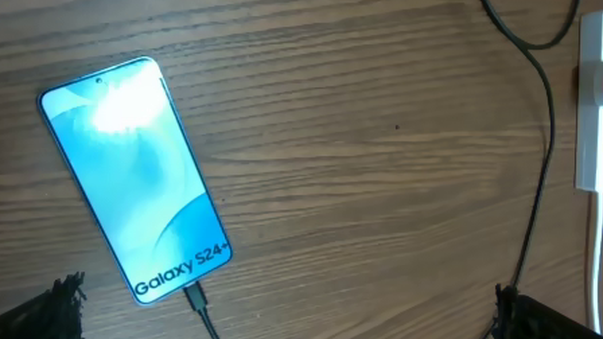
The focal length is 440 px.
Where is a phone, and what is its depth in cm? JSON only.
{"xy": [111, 116], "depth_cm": 27.9}
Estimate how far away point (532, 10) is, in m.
0.453
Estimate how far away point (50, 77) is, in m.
0.269
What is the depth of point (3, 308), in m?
0.273
